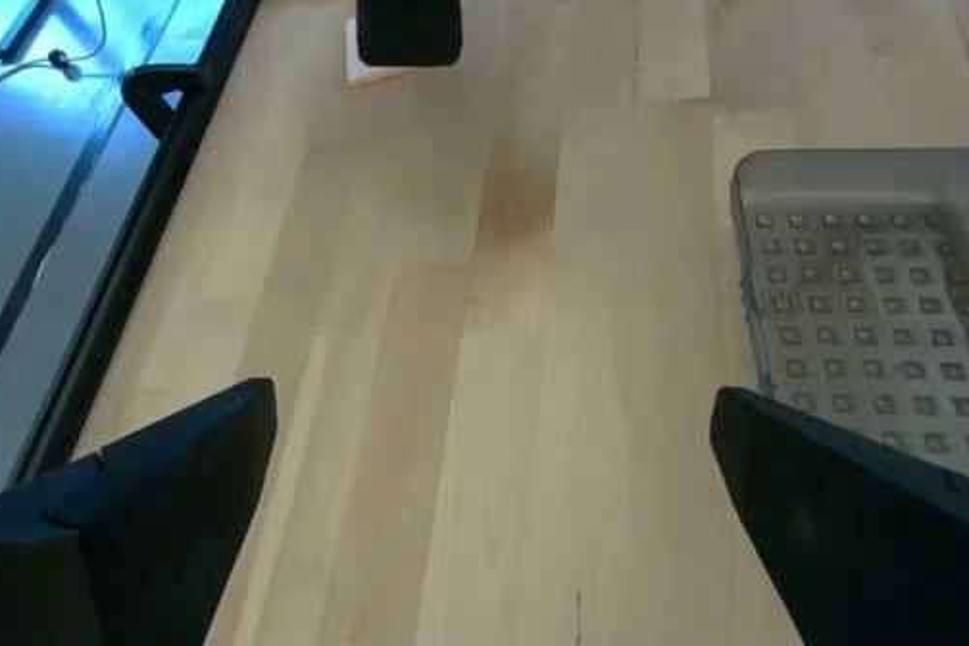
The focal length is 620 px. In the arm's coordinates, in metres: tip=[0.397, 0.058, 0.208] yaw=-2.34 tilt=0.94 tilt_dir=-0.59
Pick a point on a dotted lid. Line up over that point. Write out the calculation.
Dotted lid: at (885, 310)
Spot straight below the gripper: (573, 591)
Gap right in the picture ≈ 0.164 m
Gap up in the picture ≈ 0.117 m
Picture right, in the arm's axes = (cos(yaw), sin(yaw)) = (cos(-2.34), sin(-2.34)) = (-0.696, -0.718)
Picture up, in the arm's axes = (-sin(yaw), cos(yaw)) = (0.718, -0.696)
Move = gap right × picture right + gap up × picture up = 0.164 × (-0.696, -0.718) + 0.117 × (0.718, -0.696) = (-0.030, -0.199) m
Target = tip + move = (0.397, 0.058) + (-0.030, -0.199) = (0.367, -0.141) m
Length of the move = √((-0.030)² + (-0.199)²) = 0.201 m
Lined up to begin with (within 0.02 m)? 0.201 ≥ 0.02, so no
